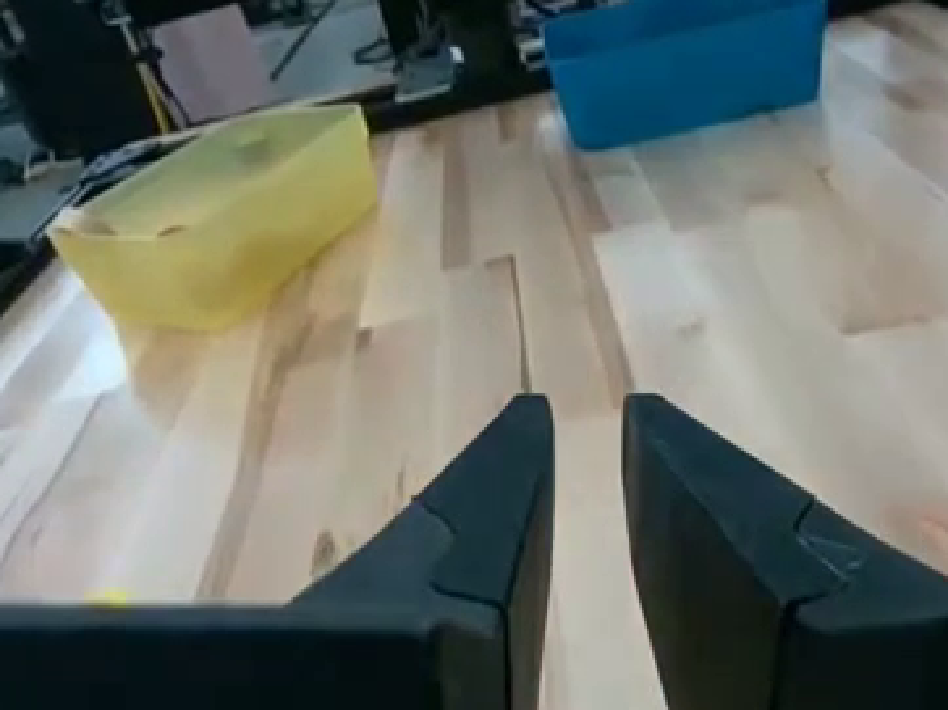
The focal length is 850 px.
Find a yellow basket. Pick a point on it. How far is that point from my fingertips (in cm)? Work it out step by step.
Where the fingertips would meet: pixel (588, 428), depth ≈ 11.0 cm
Yellow basket: pixel (184, 244), depth ≈ 46.3 cm
Ahead = object depth − fingertip depth = 46.3 − 11.0 = 35.3 cm
Right of the fingertips ≈ -18.8 cm
Down from the fingertips ≈ -3.8 cm
Total distance = √(ahead² + right² + down²) = √(35.3² + (-18.8)² + (-3.8)²) = 40.2 cm
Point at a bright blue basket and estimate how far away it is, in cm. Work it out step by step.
Pixel: (692, 58)
Edges: (557, 89), (824, 26)
Size in the image = √((824 − 557)² + (89 − 26)²) = 274 px
True size ≈ 17.6 cm
Depth = focal length × true size / size in the image = 850 × 17.6 / 274 = 54.6 cm
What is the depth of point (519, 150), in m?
0.62
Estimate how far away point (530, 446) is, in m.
0.09
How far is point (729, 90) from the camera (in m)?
0.56
